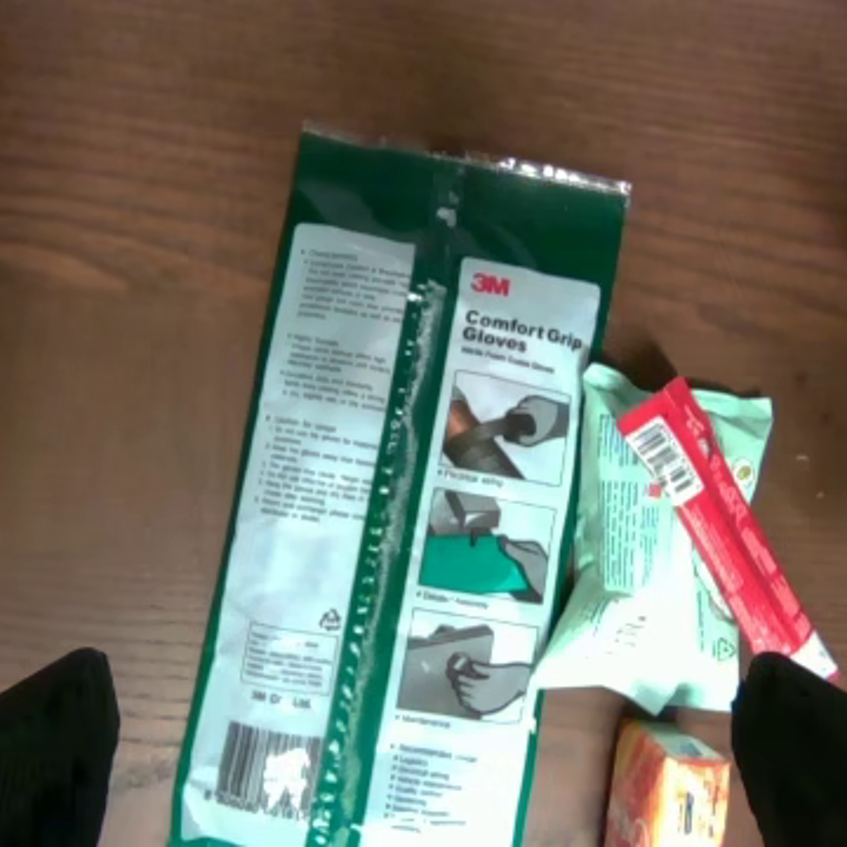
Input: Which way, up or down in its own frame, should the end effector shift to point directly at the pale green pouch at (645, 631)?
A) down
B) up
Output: A
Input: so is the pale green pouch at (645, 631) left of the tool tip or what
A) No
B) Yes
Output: A
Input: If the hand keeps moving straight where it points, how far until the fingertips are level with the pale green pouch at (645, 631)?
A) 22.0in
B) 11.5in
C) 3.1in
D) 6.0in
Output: D
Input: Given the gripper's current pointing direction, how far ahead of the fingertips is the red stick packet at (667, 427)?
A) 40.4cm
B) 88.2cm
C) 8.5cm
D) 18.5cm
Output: D
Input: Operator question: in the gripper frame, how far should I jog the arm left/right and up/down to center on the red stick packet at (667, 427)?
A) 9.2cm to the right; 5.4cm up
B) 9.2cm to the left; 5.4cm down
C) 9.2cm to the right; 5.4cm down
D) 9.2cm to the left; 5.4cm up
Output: C
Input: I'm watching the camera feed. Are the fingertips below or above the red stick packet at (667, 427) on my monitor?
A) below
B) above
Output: A
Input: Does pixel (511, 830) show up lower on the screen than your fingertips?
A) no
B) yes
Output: B
